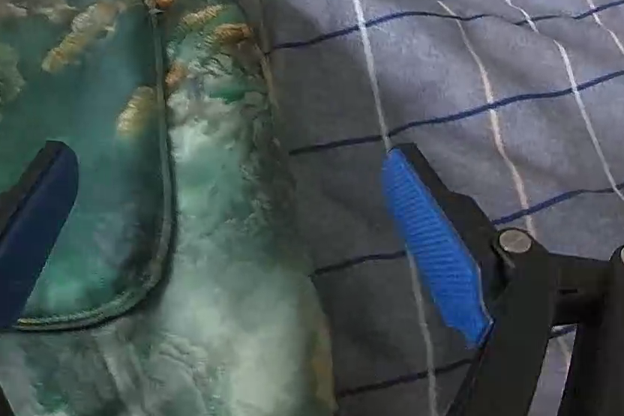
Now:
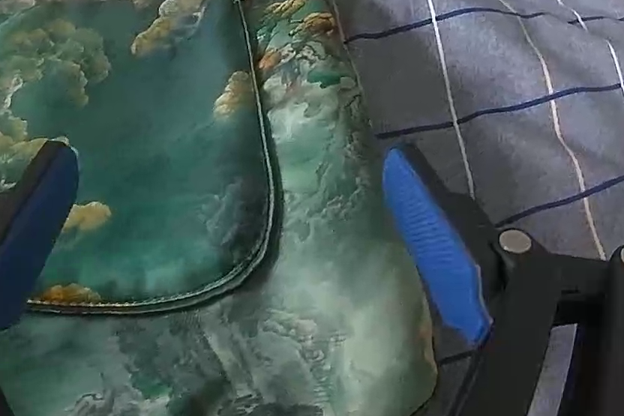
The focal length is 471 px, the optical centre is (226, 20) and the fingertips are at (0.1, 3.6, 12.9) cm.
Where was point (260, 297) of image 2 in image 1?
[153, 320]
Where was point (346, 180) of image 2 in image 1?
[241, 202]
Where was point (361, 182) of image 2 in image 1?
[258, 205]
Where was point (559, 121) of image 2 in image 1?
[501, 131]
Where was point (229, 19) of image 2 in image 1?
[140, 33]
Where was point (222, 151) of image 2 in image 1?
[121, 169]
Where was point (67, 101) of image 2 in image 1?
out of view
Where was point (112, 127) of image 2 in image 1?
[22, 144]
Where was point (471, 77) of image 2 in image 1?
[401, 87]
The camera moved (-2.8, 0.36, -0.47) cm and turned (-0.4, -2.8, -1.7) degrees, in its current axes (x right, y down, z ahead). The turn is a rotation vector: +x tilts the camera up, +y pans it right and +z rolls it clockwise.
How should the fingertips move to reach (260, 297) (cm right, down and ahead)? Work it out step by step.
Match in image 1: (153, 320)
Lens distortion: too large to triangulate
Depth ≈ 11.5 cm
Right of the camera ≈ 0.9 cm
Down from the camera ≈ 7.8 cm
Offset = (right, down, depth) - fingertips = (0.9, 7.8, 11.5) - (0.1, 3.6, 12.9) = (0.8, 4.2, -1.4) cm
Is that point where the fingertips would close? no
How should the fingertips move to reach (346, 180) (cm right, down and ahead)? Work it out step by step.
Match in image 1: (241, 202)
Lens distortion: too large to triangulate
Depth ≈ 13.8 cm
Right of the camera ≈ 3.7 cm
Down from the camera ≈ 5.0 cm
Offset = (right, down, depth) - fingertips = (3.7, 5.0, 13.8) - (0.1, 3.6, 12.9) = (3.6, 1.4, 0.9) cm
Is that point where the fingertips would close? maybe
